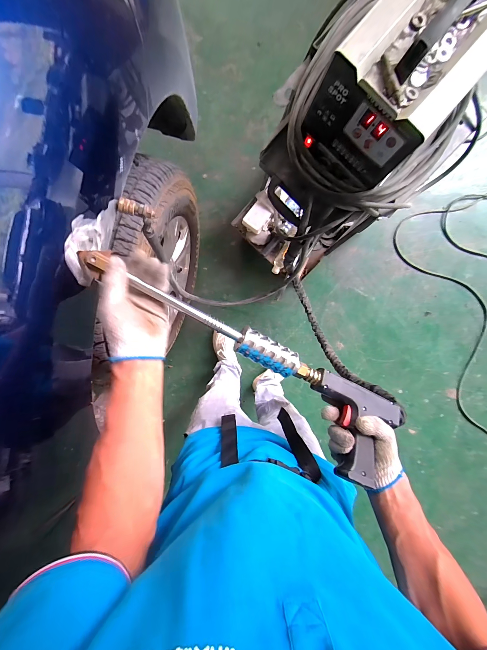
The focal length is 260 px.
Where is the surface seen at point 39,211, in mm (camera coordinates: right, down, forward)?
(-344, -191, 441)

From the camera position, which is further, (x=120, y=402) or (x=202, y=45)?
(x=202, y=45)

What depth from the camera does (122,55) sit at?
1.707 ft

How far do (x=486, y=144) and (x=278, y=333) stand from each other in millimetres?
1199

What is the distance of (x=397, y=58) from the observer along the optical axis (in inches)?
16.71

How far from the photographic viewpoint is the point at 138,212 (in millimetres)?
418

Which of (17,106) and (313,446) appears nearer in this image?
(17,106)

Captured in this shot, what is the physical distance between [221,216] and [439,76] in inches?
36.54

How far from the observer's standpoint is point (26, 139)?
412 mm

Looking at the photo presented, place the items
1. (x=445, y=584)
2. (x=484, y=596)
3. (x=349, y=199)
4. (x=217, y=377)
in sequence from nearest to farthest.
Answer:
(x=445, y=584)
(x=349, y=199)
(x=217, y=377)
(x=484, y=596)

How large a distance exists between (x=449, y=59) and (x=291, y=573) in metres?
0.731

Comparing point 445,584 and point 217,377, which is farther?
point 217,377

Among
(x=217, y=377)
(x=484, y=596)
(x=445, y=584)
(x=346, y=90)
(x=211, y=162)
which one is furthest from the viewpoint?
(x=484, y=596)

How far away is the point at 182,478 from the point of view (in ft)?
1.468

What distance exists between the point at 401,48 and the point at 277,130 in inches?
10.00

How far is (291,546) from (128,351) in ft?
0.914

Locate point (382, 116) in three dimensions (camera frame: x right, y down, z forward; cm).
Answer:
(23.7, -35.6, 44.6)

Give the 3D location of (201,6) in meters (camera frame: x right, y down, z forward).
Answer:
(-0.174, -1.333, 1.098)

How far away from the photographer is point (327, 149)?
1.838 ft

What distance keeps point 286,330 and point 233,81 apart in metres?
1.144

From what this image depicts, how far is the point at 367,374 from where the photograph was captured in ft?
4.318

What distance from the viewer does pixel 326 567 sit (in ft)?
0.799

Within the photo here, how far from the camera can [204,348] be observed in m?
1.333
